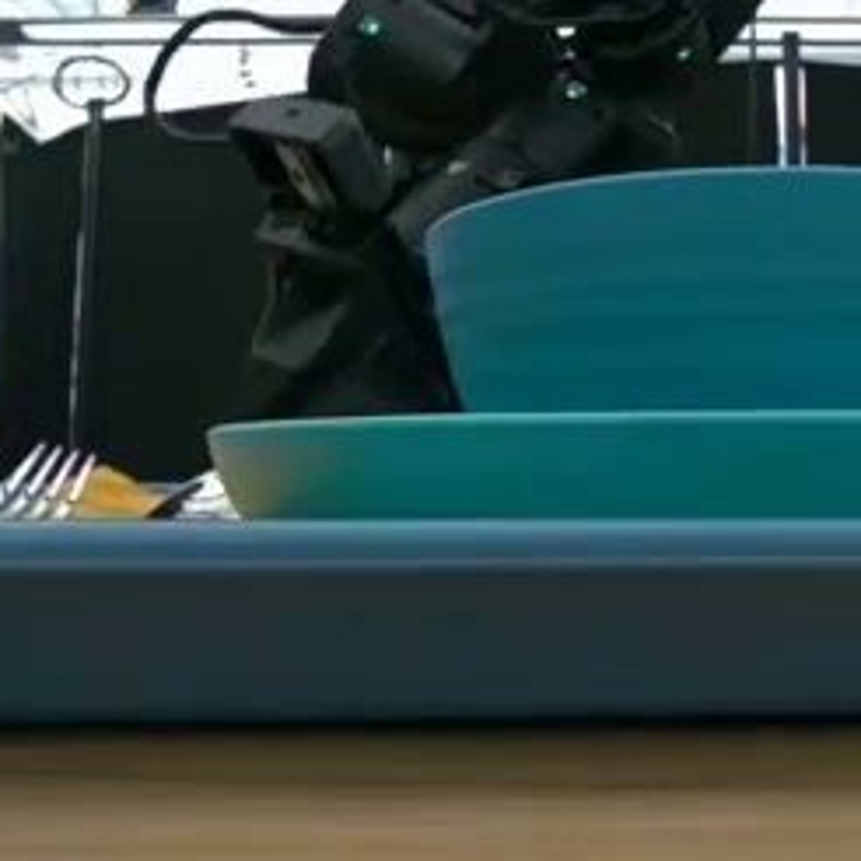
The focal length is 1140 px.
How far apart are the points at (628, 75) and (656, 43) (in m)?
0.036
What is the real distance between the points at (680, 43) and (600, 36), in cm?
3.2
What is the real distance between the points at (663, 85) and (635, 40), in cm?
4.3
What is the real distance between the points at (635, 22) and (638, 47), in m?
0.010
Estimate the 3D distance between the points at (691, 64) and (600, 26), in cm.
4.8
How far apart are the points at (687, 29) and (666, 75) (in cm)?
3.4
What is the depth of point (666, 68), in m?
0.466
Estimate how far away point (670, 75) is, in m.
0.474
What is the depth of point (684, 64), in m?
0.471
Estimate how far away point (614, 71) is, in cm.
48.0
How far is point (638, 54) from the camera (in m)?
0.450
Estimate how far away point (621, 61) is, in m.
0.461
